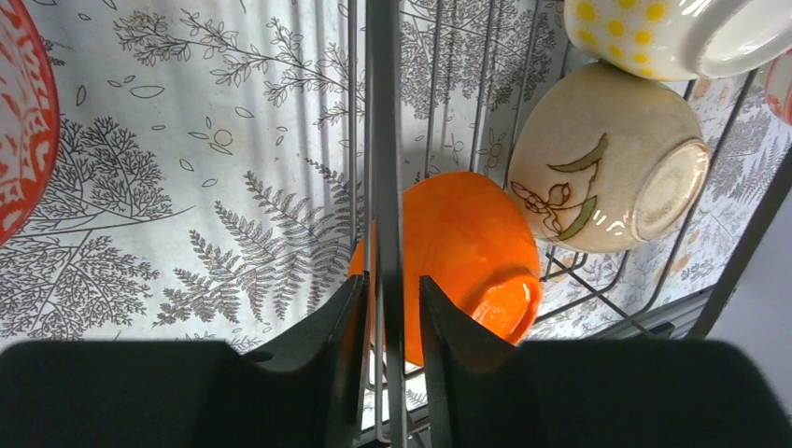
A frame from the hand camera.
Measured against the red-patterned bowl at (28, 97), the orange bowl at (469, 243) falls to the right in the image.
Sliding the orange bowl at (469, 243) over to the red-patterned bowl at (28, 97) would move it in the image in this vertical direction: up.
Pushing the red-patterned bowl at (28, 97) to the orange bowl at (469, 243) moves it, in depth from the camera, farther
